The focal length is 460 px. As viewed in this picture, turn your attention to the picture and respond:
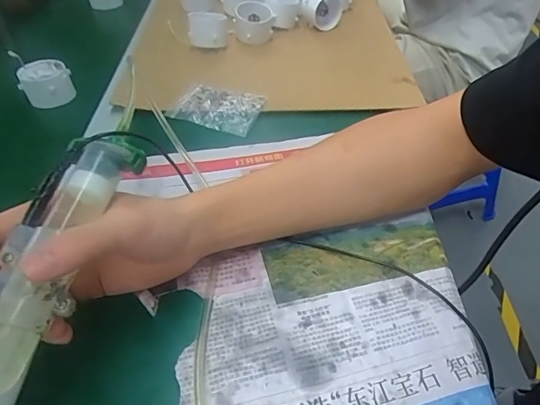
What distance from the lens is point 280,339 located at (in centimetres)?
31.7

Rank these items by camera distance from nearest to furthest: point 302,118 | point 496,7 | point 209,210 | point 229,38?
point 209,210 < point 302,118 < point 229,38 < point 496,7

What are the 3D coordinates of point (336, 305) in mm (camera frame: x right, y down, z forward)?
(50, 77, 335)

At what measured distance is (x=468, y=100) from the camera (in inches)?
14.12

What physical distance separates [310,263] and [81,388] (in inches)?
7.03

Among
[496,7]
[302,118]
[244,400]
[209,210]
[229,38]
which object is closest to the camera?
[244,400]

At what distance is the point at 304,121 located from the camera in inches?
19.88

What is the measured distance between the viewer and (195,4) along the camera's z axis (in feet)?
2.338

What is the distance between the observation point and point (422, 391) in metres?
0.285

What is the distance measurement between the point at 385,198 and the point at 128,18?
64.5cm

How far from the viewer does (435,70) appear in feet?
3.163

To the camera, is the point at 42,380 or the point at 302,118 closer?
the point at 42,380

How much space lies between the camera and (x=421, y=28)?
0.963 metres

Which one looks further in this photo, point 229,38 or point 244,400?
point 229,38

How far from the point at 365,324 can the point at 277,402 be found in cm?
8.4

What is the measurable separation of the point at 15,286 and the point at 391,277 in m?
0.251

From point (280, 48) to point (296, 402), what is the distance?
0.505m

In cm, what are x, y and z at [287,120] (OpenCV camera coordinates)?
(2.0, -9.0, 50.3)

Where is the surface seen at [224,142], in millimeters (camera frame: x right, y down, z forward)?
(-47, -62, 486)

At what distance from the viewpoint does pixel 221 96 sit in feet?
1.751

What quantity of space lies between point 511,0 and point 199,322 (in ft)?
3.084

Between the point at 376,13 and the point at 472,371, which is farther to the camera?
the point at 376,13

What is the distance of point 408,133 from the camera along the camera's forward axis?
0.366 m
